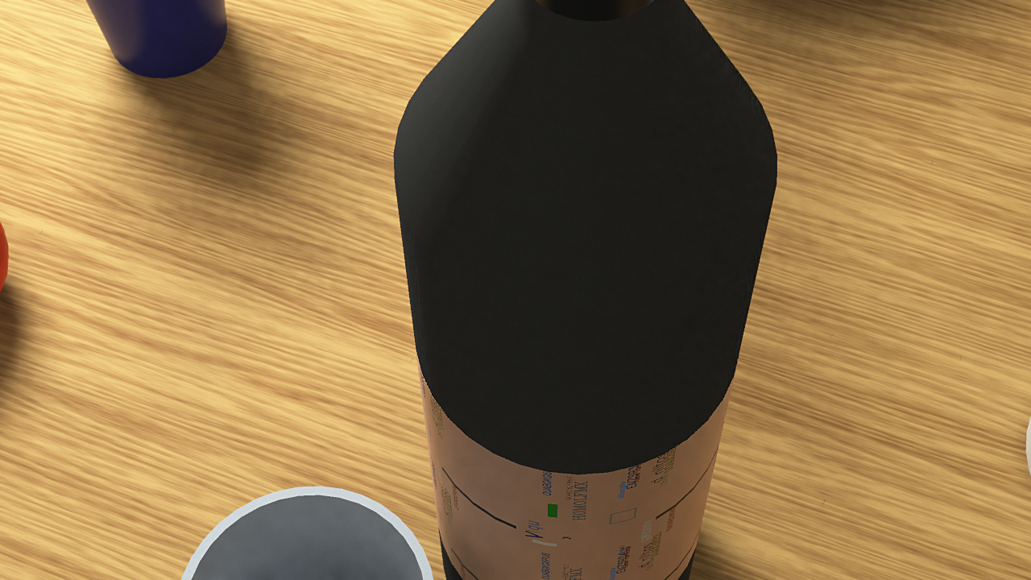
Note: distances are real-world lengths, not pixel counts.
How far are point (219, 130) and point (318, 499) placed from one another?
0.224 m

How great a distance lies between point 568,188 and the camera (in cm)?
32.7

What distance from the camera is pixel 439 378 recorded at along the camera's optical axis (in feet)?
1.323

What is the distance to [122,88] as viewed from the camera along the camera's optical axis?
2.214 ft

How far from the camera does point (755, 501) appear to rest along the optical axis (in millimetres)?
572

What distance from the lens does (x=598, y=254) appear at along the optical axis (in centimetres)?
33.4

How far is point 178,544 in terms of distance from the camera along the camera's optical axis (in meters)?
0.565

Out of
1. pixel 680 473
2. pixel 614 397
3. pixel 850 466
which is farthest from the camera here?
pixel 850 466

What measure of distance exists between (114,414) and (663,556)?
0.228 metres

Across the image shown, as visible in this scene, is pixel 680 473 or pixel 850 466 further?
pixel 850 466

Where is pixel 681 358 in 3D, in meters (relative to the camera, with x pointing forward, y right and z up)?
(0.369, 0.039, -0.016)

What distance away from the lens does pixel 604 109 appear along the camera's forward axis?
0.318 m

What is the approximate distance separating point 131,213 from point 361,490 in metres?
0.157

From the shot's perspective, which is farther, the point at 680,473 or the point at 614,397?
the point at 680,473

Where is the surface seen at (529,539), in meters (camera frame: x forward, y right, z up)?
(0.449, 0.004, -0.070)

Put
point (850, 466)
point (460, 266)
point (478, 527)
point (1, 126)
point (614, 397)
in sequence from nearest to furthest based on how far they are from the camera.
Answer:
point (460, 266) → point (614, 397) → point (478, 527) → point (850, 466) → point (1, 126)

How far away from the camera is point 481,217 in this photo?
1.110 ft

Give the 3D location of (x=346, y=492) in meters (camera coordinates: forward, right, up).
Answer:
(0.489, -0.052, -0.062)

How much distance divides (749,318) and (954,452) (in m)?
0.090

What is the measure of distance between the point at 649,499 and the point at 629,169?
0.442ft

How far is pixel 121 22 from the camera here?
64.3 cm

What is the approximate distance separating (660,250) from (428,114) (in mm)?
60

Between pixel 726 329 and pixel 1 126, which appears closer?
pixel 726 329
